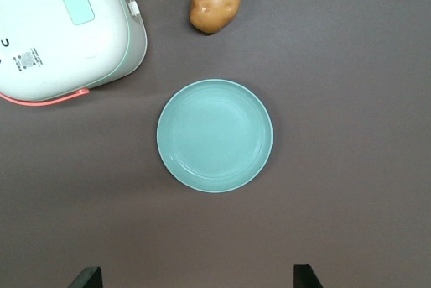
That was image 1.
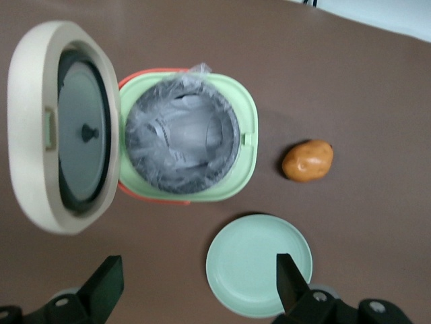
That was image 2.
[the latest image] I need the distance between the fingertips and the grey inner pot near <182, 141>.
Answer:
roughly 7.2 in
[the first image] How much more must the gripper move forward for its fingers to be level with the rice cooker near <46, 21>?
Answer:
roughly 8.7 in
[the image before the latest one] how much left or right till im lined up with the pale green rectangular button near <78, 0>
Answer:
5.8 in to the left
